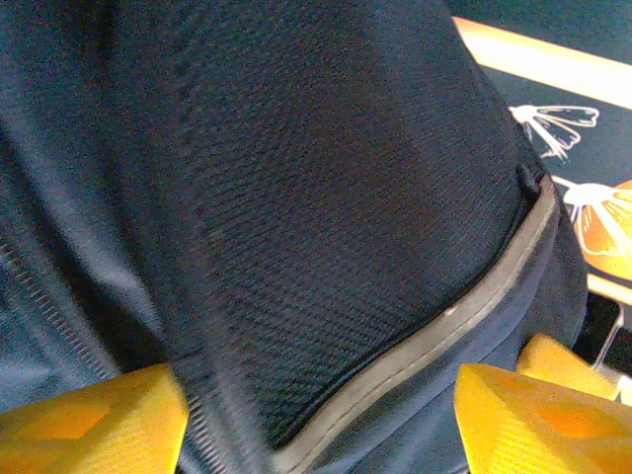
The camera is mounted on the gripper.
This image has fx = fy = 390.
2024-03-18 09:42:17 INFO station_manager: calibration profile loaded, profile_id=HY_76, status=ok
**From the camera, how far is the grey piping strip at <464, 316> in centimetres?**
10.7

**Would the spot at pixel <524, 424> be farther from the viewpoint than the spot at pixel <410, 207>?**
no

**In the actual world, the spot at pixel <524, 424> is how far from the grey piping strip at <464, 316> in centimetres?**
4.3

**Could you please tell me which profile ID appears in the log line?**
The profile ID in the log line is HY_76.

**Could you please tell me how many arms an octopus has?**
An octopus has eight arms.

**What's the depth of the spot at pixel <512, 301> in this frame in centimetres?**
11.9

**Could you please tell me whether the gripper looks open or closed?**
Open

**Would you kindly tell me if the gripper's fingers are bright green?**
No, the gripper's fingers are yellow.

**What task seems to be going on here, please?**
Handling a dark fabric item, possibly a bag

